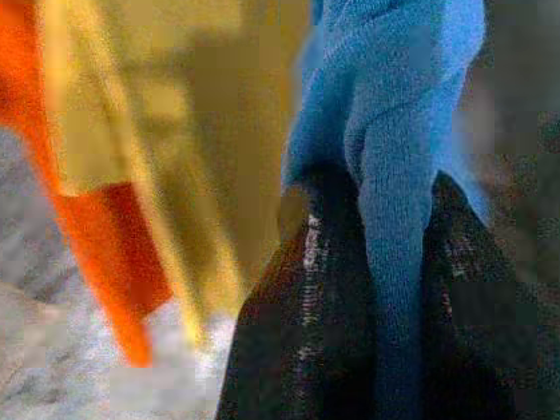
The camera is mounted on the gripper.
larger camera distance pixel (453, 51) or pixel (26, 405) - Pixel (26, 405).
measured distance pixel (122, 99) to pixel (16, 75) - 8.2 centimeters.
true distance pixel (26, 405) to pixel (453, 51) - 87.0 centimeters.
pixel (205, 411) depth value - 77.4 centimeters.
